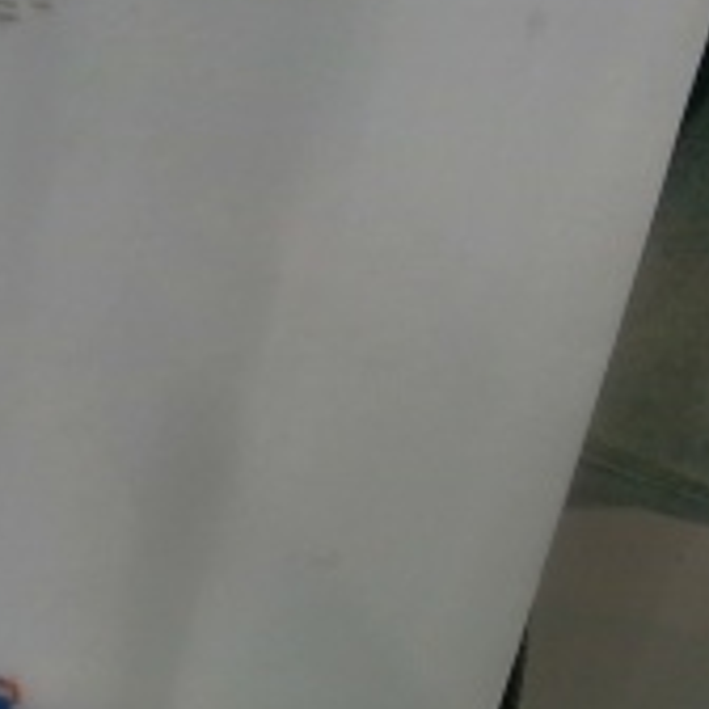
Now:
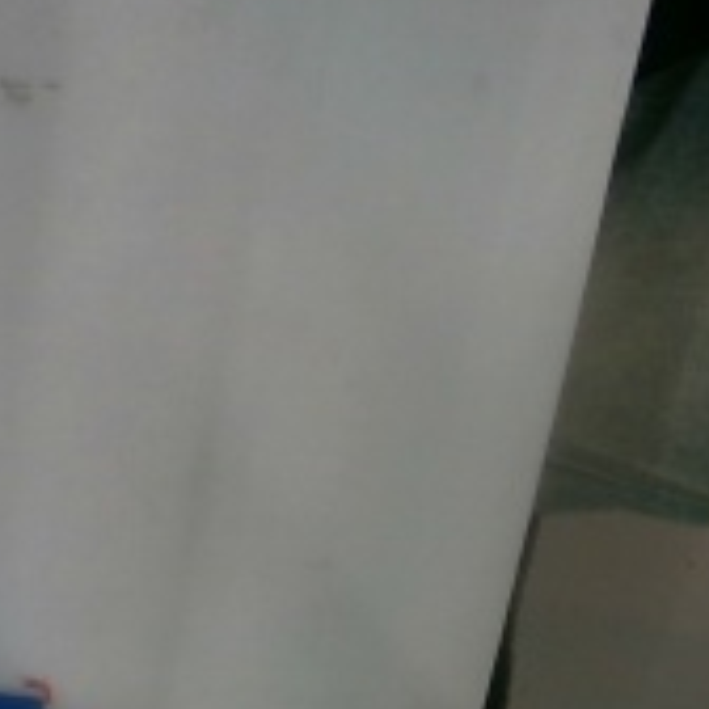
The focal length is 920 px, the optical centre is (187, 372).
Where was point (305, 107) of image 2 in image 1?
[335, 42]
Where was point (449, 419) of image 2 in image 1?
[477, 408]
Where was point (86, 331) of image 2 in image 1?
[72, 292]
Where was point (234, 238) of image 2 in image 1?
[245, 191]
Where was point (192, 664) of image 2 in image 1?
[176, 667]
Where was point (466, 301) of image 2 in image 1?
[504, 275]
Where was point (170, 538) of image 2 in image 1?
[158, 528]
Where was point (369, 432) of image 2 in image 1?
[386, 418]
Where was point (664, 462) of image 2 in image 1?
[691, 459]
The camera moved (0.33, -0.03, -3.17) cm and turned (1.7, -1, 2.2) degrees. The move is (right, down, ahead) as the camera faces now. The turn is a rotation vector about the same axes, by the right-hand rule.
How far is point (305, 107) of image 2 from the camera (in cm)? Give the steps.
Same point in image 1: (335, 42)
Lens distortion: small
Corrected for the turn = (335, 42) rotated by (-1.7, 1, -2.2) degrees = (338, 66)
Parallax in y = 66 - 107 = -41 px
Pixels from centre = 66 - 372 = -306 px
Depth = (focal length · move down - pixels from centre · move ahead) / parallax = (920 · (-0.03) - (-306) · (-3.17)) / (-41) = (-27.6 - 970.02) / (-41) = -997.62 / (-41) = 24.3 cm
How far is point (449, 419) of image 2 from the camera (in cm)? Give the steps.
Same point in image 1: (477, 408)
Lens distortion: small
Corrected for the turn = (477, 408) rotated by (-1.7, 1, -2.2) degrees = (497, 424)
Parallax in x = 497 - 449 = 48 px
Pixels from centre = 497 - 187 = 310 px
Depth = (focal length · move right - pixels from centre · move ahead) / parallax = (920 · 0.33 - 310 · (-3.17)) / 48 = (303.6 - (-982.7)) / 48 = 1286.3 / 48 = 26.8 cm
